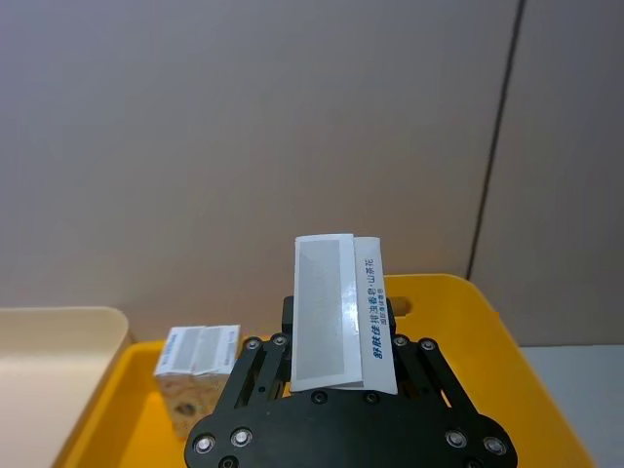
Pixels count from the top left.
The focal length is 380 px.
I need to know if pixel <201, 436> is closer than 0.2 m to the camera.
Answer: yes
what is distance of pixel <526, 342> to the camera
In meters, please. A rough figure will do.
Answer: Depth: 0.49 m.
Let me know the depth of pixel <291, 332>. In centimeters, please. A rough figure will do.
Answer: I'd estimate 15 cm.
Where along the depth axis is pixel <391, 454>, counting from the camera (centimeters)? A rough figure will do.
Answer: It's about 10 cm away.
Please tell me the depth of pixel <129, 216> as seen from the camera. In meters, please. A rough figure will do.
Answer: About 0.40 m from the camera.
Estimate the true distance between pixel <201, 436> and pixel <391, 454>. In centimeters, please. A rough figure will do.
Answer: approx 5 cm
